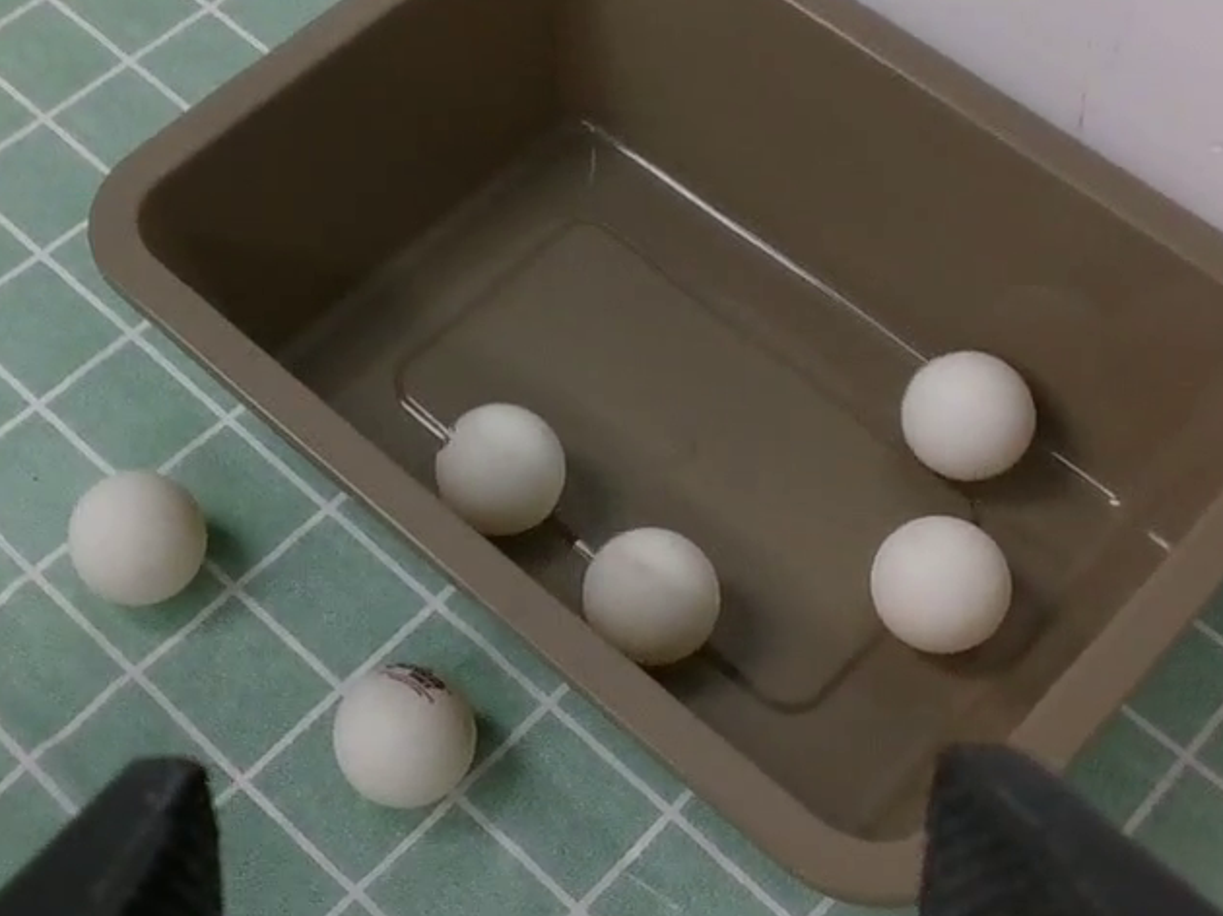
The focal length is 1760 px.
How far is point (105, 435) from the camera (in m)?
0.566
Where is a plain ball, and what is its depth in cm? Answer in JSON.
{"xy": [967, 396], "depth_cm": 54.0}
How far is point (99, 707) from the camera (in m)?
0.517
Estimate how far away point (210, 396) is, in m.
0.576
